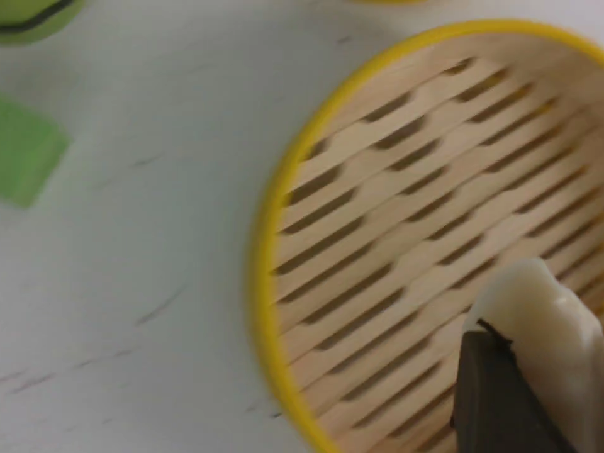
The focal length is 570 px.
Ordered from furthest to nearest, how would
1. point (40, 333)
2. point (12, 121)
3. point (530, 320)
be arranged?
point (40, 333), point (12, 121), point (530, 320)

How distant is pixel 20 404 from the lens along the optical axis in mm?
271

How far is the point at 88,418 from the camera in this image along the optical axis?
0.275 m

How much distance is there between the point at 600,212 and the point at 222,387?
0.226m

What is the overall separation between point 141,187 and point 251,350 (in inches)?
3.93

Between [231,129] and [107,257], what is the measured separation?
0.090 metres

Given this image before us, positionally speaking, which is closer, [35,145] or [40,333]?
[35,145]

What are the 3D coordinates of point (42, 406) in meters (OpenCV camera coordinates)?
(-0.120, 0.084, 0.272)

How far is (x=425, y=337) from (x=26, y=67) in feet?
0.777

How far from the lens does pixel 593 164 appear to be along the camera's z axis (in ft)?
1.001

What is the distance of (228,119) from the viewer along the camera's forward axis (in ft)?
0.998

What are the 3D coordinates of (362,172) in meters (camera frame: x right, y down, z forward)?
(0.030, -0.027, 0.283)

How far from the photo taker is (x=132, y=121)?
0.295m

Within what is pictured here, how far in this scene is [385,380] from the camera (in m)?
0.273

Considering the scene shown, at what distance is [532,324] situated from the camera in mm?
103

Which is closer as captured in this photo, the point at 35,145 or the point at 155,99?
the point at 35,145

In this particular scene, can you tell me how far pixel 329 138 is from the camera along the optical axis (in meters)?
0.281

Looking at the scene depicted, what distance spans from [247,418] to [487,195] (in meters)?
0.170

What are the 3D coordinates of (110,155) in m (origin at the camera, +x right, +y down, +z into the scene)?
(-0.095, -0.035, 0.291)

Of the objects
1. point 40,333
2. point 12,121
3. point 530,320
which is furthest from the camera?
point 40,333

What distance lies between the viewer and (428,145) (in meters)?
0.293

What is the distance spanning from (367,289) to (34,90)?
7.43 inches

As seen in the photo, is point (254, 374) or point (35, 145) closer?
point (35, 145)
